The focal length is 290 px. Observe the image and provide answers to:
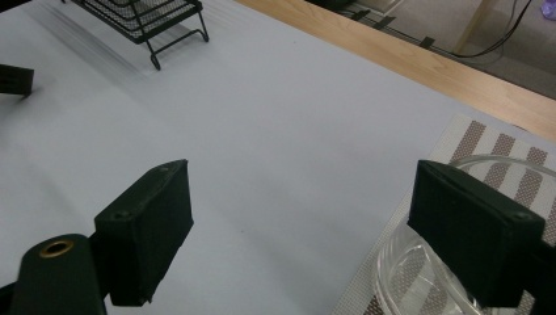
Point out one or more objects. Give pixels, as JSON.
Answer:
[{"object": "clear round glass dish", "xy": [400, 276]}, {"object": "black wire rack", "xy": [140, 16]}]

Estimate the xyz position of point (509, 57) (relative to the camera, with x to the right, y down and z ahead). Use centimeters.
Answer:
(103.3, -44.6, 126.0)

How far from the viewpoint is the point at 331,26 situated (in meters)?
0.355

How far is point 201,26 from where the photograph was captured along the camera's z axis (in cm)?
32.1

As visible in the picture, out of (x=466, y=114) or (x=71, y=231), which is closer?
(x=71, y=231)

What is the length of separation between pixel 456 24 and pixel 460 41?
223 mm

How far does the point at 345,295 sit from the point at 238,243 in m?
0.072

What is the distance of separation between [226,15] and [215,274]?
0.951ft

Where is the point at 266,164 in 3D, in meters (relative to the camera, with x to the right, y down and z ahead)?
(-0.008, 0.006, 0.217)

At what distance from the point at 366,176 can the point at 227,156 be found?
0.106 metres

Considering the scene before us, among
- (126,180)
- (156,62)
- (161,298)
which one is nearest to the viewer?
(161,298)

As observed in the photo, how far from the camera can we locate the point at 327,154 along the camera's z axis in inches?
8.75

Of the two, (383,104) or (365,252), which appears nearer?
(365,252)

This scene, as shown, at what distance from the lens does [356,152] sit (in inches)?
8.78

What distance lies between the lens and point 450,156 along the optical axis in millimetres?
219

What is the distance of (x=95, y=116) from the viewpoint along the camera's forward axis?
24.8cm

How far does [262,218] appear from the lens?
19.3cm

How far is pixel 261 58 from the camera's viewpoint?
29.0cm
